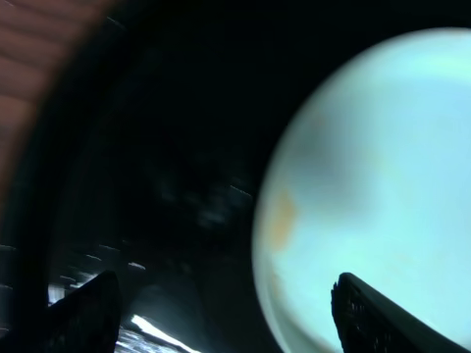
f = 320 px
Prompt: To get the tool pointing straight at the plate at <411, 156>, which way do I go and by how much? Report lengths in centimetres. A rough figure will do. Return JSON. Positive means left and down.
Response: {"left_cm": -9, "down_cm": -1}

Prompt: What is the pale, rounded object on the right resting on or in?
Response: a shiny black surface

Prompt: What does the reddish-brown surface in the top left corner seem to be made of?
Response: It seems to be made of wood.

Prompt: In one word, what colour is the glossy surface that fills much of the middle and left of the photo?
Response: Black

